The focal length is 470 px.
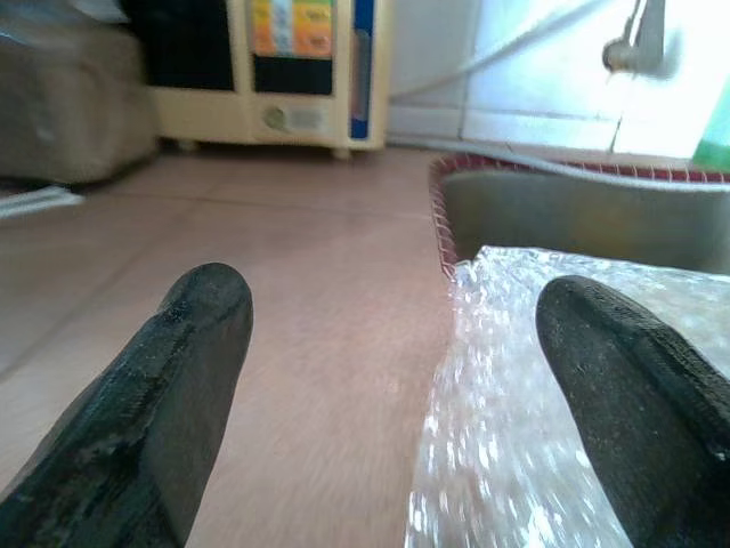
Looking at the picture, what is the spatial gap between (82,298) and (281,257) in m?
0.109

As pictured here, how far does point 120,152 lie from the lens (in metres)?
0.366

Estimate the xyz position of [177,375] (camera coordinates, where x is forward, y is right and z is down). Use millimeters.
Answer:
(64, -27, 14)

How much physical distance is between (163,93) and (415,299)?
0.318 meters

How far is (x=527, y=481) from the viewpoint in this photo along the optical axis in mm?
125

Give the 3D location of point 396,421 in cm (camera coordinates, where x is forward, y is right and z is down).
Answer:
(17.6, 1.1, 5.7)

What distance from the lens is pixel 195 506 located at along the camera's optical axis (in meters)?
0.074

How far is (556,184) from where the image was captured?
512 mm

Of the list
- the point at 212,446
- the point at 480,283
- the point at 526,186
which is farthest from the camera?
the point at 526,186

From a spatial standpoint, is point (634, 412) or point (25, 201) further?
point (25, 201)

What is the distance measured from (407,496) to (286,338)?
0.317ft

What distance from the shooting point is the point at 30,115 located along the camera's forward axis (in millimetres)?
321

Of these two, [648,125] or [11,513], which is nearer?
[11,513]

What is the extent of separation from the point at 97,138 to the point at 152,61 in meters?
0.102

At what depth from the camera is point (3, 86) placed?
12.22 inches

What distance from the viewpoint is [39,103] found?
0.316 metres

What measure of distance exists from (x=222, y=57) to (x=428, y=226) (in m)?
0.236

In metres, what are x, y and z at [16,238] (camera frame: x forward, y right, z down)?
(0.290, -0.223, -0.022)

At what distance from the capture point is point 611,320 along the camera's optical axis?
0.077 metres

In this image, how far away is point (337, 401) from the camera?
184 millimetres

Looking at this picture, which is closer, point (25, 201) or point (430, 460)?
point (430, 460)

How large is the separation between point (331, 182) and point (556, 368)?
1.129 ft

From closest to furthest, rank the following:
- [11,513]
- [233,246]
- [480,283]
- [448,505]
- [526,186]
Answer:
[11,513]
[448,505]
[480,283]
[233,246]
[526,186]
